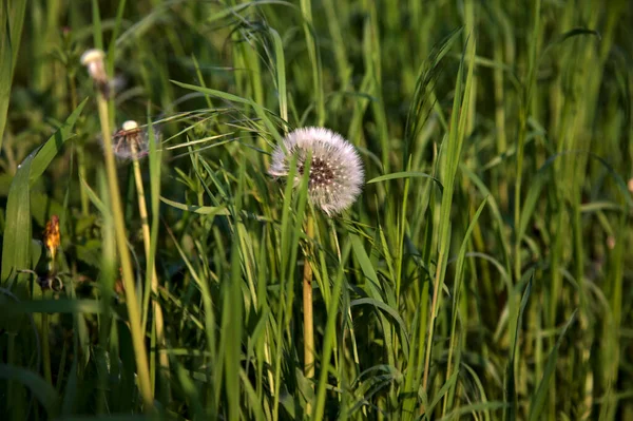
1. Can you estimate how wide the white dandelion puff at <324, 167> actually is? A rough figure will do.
4 cm
2. how long is the thing, the small orange flower
A rough figure will do.
2 cm
3. Determine whether the white dandelion puff at <324, 167> or the dandelion stem at <126, 257> is closer to the camera.
the dandelion stem
4. For a 1.8 cm opening, is the small orange flower narrow enough? Write 1 for yes and 0 for no.
1
